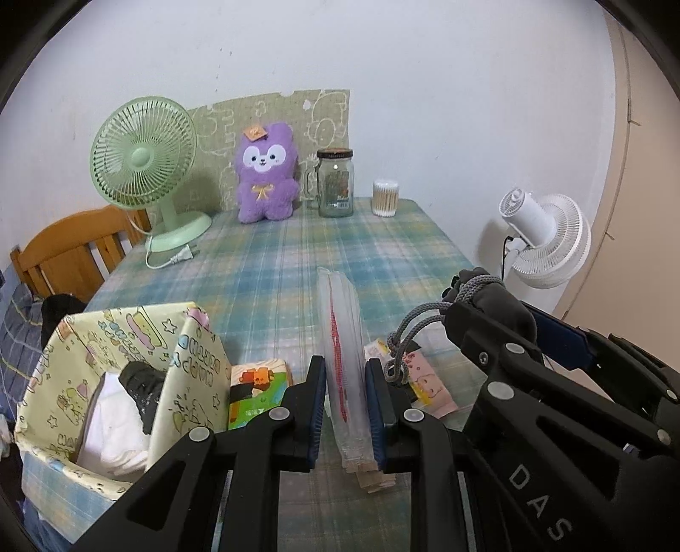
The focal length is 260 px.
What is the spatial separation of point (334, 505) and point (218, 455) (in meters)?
0.14

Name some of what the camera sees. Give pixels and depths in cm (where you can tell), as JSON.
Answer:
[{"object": "flat clear plastic pouch", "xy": [342, 340]}, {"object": "plaid tablecloth", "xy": [272, 272], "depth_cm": 37.4}, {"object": "patterned storage box", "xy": [64, 361]}]

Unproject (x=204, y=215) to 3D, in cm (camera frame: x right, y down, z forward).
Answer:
(-32.1, -18.8, 52.6)

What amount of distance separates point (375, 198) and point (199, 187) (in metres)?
0.43

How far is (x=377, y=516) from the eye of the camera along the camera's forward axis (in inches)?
5.56

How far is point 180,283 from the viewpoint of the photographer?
0.36m

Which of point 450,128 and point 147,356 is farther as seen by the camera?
point 450,128

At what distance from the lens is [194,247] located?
0.45 meters

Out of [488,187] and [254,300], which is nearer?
[254,300]

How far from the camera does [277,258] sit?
0.40 m

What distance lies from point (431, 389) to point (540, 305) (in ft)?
3.93

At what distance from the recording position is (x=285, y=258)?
404mm

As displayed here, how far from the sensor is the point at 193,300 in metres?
0.33

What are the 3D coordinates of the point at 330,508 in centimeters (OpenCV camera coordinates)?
(-0.9, 15.6, 14.7)

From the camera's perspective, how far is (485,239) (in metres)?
0.74

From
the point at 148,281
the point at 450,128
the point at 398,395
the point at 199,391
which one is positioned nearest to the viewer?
the point at 398,395

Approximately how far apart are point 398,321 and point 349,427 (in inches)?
8.21

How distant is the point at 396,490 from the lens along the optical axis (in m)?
0.16
